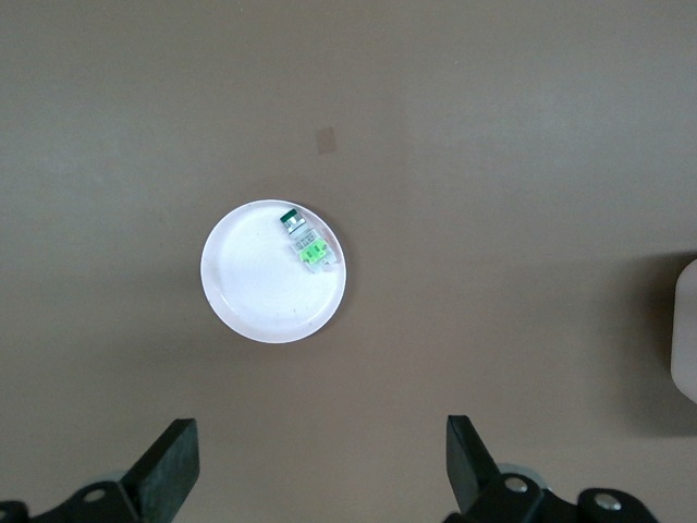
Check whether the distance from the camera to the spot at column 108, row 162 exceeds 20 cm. yep
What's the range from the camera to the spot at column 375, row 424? 59.1 cm
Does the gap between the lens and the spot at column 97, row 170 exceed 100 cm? nope
